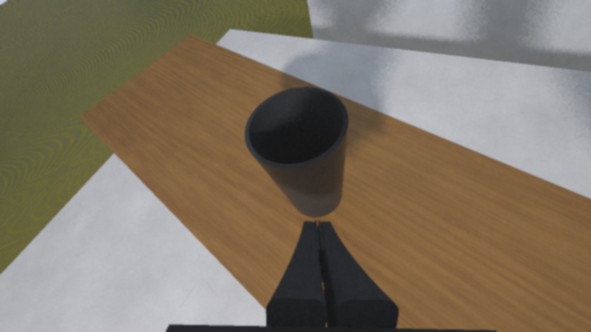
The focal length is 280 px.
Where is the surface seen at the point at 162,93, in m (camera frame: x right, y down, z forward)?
(-0.196, -0.107, 0.408)

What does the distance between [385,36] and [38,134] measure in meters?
1.903

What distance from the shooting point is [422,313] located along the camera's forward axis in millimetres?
199

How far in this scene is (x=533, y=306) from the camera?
18.8 centimetres

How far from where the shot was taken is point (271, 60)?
0.399 meters

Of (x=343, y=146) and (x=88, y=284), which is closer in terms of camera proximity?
(x=343, y=146)

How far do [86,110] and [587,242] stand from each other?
2027mm

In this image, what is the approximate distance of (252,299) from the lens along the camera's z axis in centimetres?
22.8

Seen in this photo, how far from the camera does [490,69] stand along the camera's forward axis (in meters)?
0.307

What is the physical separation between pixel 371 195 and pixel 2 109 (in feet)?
8.339

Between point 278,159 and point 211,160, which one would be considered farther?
point 211,160

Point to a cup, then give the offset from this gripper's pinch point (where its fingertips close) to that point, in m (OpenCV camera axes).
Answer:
[299, 139], offset (-0.008, -0.060, 0.091)

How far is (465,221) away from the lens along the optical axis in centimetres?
22.6

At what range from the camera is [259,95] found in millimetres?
362

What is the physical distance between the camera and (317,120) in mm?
220

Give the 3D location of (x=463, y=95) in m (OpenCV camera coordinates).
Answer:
(0.179, -0.075, 0.296)

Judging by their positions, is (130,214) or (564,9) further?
(564,9)

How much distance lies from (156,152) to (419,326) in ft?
1.068
